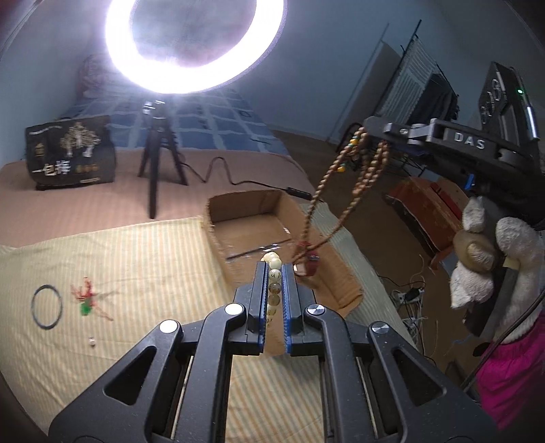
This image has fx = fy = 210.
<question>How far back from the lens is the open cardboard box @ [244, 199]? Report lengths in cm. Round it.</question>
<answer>38</answer>
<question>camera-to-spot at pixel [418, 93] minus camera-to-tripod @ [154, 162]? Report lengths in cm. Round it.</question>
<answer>115</answer>
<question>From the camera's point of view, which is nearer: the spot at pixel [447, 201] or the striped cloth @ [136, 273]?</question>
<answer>striped cloth @ [136, 273]</answer>
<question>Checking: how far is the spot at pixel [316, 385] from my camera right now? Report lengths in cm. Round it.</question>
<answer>22</answer>
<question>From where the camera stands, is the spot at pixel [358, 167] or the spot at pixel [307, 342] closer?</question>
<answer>spot at pixel [307, 342]</answer>
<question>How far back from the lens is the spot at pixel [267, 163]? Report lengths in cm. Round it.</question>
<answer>61</answer>
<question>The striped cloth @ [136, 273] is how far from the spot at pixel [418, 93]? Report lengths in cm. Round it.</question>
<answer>242</answer>
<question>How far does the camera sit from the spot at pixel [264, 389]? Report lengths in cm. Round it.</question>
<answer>20</answer>
